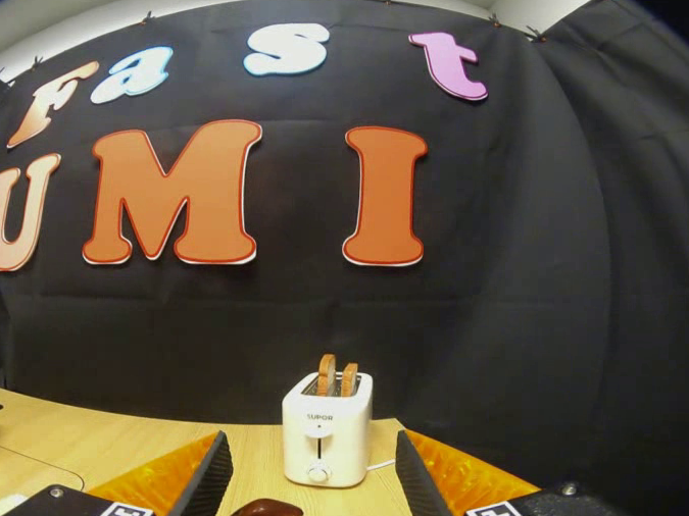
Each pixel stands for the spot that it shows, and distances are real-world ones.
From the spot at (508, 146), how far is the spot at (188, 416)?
about 0.980 meters

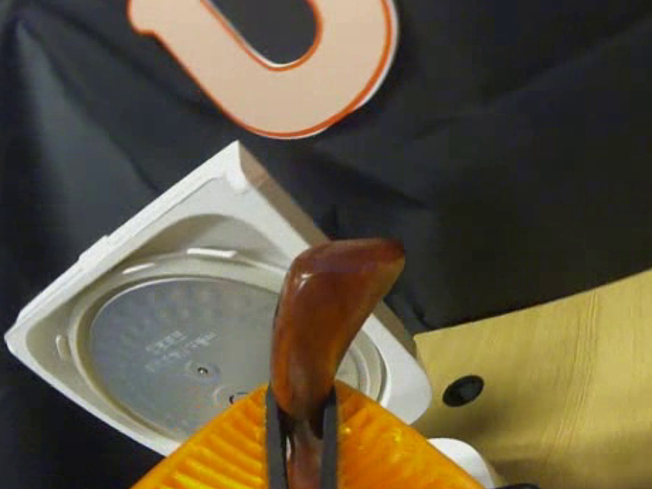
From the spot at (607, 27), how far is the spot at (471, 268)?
about 0.368 meters

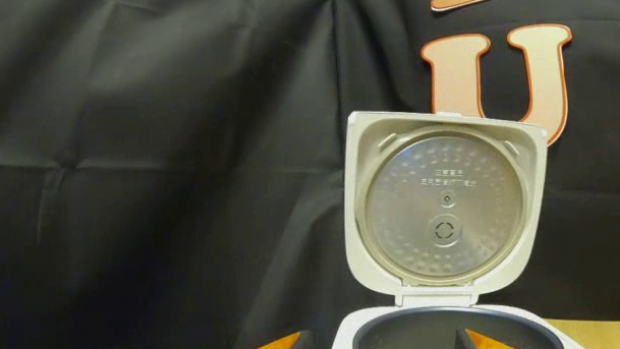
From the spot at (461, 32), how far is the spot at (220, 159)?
about 0.660 meters

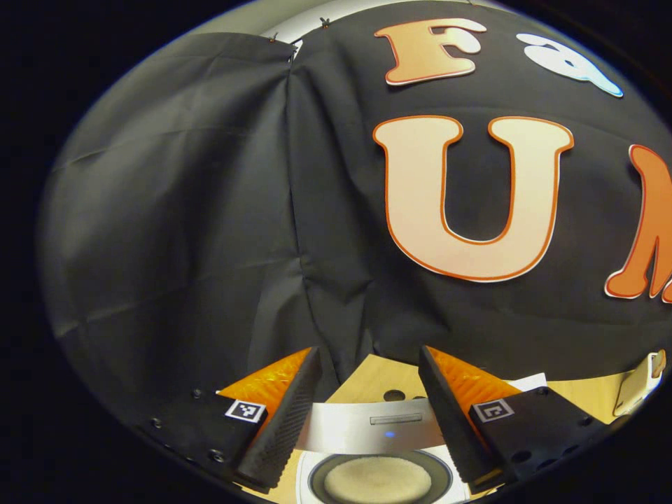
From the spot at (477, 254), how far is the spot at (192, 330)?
about 0.624 meters

